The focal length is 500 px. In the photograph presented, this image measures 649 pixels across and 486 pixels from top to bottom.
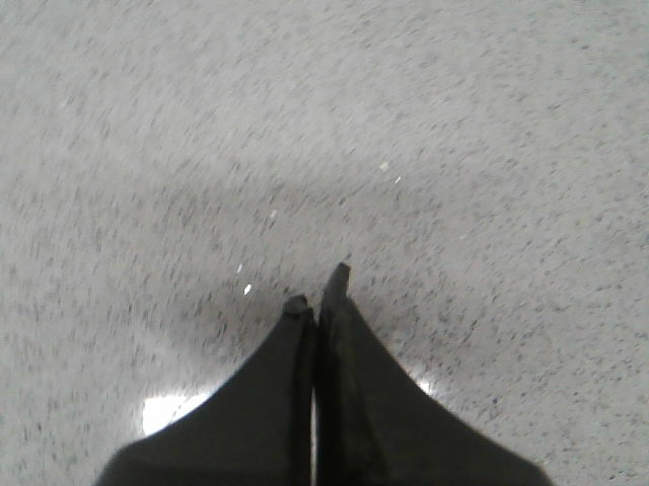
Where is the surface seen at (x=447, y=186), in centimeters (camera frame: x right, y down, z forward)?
(7.4, -2.0, 30.1)

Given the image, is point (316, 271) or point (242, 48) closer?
point (316, 271)

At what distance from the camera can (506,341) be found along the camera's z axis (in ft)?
0.926

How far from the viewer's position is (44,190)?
29.4 cm

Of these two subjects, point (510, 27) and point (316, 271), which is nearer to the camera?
point (316, 271)

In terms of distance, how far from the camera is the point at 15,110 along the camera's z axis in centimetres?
30.4

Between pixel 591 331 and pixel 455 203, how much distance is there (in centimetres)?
10.5

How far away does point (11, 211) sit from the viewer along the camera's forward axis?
0.291 meters

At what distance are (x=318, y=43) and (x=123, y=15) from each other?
0.126 m

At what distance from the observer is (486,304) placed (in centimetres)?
28.6

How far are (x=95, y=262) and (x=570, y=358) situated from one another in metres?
0.274

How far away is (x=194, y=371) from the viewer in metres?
0.275

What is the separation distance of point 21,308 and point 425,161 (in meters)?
0.247

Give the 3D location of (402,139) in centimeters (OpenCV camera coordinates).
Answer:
(4.7, -5.0, 30.7)

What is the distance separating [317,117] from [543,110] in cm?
14.1

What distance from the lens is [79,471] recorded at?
263 millimetres

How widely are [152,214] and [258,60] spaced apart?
116 mm

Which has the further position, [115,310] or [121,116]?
[121,116]

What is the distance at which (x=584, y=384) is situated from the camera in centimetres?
27.8

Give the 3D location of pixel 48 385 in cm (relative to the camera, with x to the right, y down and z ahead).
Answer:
(-15.0, 8.9, 27.2)

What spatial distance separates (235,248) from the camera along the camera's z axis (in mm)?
290
